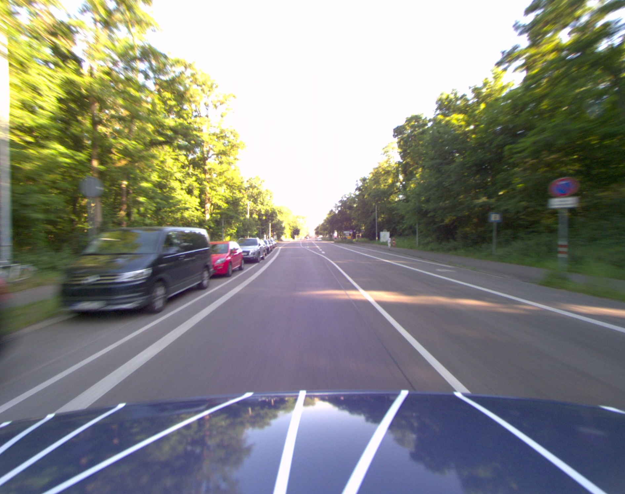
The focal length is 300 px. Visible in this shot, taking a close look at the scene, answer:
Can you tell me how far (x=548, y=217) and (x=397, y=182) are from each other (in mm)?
38017

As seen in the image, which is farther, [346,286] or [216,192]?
[216,192]

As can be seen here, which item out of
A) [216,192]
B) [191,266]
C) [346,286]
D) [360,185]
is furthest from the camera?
[360,185]

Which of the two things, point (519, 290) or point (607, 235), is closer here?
point (519, 290)

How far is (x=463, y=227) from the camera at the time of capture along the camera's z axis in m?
30.0

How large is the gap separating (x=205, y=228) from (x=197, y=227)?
463 centimetres

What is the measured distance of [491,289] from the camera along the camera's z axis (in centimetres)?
1017

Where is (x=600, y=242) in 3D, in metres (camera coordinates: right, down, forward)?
(13.21, -0.21, 14.36)

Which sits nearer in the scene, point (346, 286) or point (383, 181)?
point (346, 286)

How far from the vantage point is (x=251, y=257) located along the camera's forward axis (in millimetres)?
18261

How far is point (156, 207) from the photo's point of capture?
2123 centimetres

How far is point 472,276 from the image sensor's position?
43.9 feet

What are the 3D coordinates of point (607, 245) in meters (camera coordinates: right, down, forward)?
(12.79, -0.09, 13.57)

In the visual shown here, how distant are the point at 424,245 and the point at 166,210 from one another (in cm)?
2758

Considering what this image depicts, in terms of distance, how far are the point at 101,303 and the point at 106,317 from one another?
32cm

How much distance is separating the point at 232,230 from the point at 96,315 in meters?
42.5

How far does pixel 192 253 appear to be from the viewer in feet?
27.8

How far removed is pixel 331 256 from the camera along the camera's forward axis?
986 inches

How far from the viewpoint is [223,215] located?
33683 mm

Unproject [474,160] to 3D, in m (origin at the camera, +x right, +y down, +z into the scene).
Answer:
(10.78, -5.83, 20.45)

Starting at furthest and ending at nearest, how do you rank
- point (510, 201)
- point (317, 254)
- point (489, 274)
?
point (317, 254)
point (510, 201)
point (489, 274)

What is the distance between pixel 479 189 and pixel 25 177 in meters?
25.7

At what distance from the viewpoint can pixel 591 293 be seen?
907 cm
